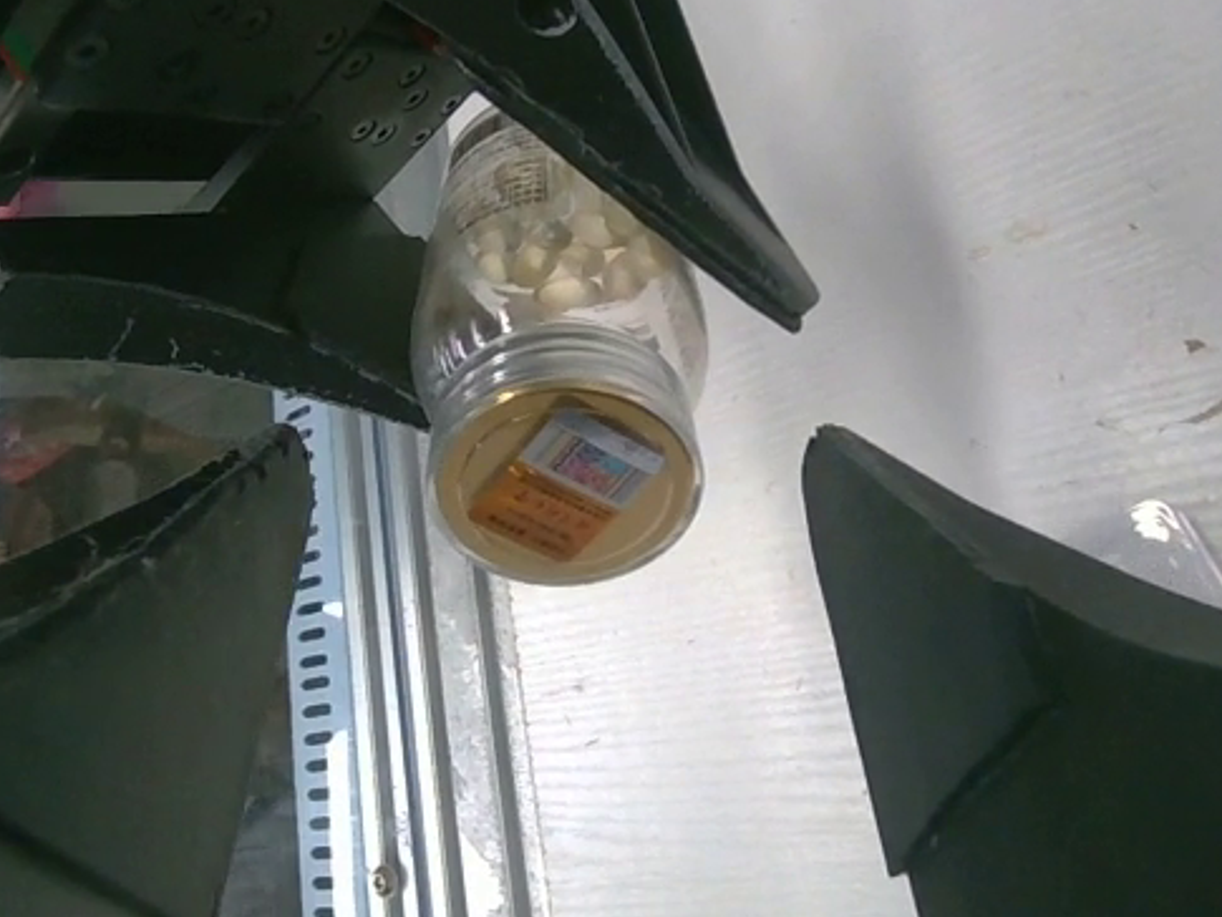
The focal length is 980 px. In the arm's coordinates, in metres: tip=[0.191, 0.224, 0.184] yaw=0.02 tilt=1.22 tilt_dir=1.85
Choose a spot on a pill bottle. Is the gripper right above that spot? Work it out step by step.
Pill bottle: pixel (560, 348)
Spot straight below the gripper: (558, 445)
Offset right in the picture ≈ 0.009 m
Offset up in the picture ≈ 0.011 m
Picture right, in the arm's axes = (cos(yaw), sin(yaw)) = (cos(0.02), sin(0.02)) = (1.000, 0.020)
Picture up, in the arm's axes = (-sin(yaw), cos(yaw)) = (-0.020, 1.000)
Move = offset right × picture right + offset up × picture up = 0.009 × (1.000, 0.020) + 0.011 × (-0.020, 1.000) = (0.009, 0.011) m
Target = tip + move = (0.191, 0.224) + (0.009, 0.011) = (0.200, 0.235) m
Length of the move = √(0.009² + 0.011²) = 0.014 m
Lined up (within 0.02 m)? 0.014 < 0.02, so yes
